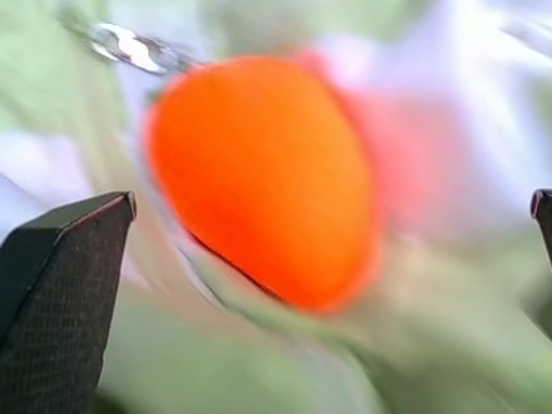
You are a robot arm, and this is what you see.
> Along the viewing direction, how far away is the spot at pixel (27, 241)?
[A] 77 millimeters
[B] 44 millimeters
A
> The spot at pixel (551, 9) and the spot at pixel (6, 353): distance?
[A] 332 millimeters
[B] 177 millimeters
B
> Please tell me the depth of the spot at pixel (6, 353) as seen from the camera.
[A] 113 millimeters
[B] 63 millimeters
B
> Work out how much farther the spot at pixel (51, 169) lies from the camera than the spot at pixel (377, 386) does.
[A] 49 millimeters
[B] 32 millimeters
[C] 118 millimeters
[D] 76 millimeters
B
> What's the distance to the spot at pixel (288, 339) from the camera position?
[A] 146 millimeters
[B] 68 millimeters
A
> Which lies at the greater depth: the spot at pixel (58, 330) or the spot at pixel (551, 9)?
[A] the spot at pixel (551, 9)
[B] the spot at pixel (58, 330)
A
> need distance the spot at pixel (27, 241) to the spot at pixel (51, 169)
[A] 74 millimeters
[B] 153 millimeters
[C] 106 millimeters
C
